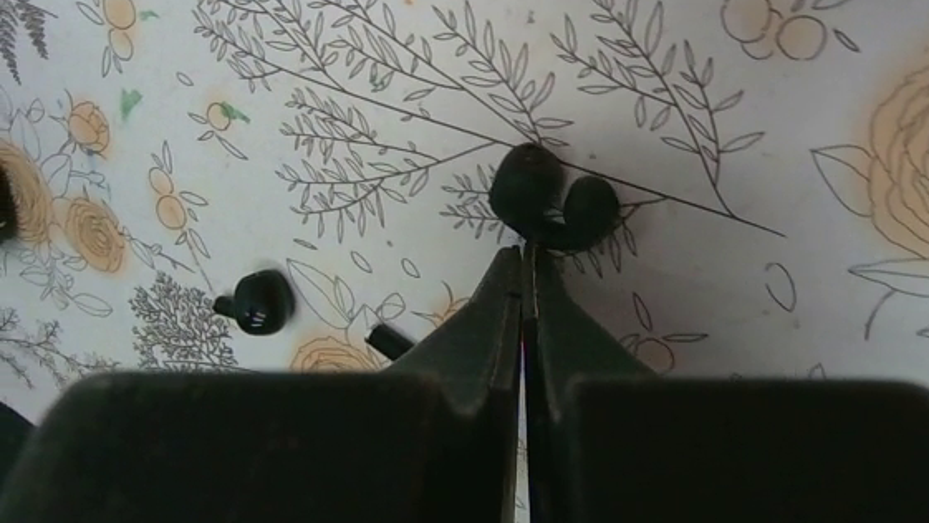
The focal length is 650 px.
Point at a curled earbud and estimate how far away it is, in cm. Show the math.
Location: (527, 182)
Edge pixels: (497, 173), (610, 233)
Span in pixels = sqrt((610 - 497)^2 + (233 - 173)^2) = 128 px
True span: about 2.8 cm
Distance from the camera = focal length * true span / span in pixels = 650 * 2.8 / 128 = 14.2 cm
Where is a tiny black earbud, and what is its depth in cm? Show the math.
Location: (259, 307)
Edge pixels: (239, 323), (283, 279)
Span in pixels = sqrt((283 - 239)^2 + (323 - 279)^2) = 62 px
True span: about 1.7 cm
Distance from the camera = focal length * true span / span in pixels = 650 * 1.7 / 62 = 17.8 cm
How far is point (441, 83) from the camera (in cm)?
14.9
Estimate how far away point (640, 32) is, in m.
0.128
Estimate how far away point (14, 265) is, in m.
0.245
